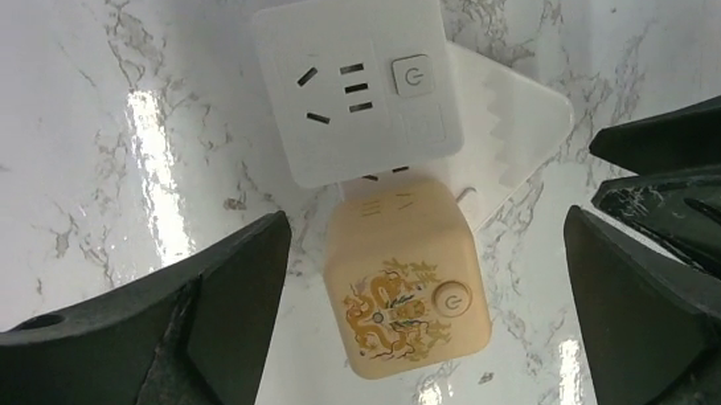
Sideways adjustment for the white power strip at <357, 70>? [cm] Roughly is fine.
=> Left: 2 cm
Would a 9 cm advance of the TCP along its approach vector fall short of the white power strip at <357, 70>?
=> Nope
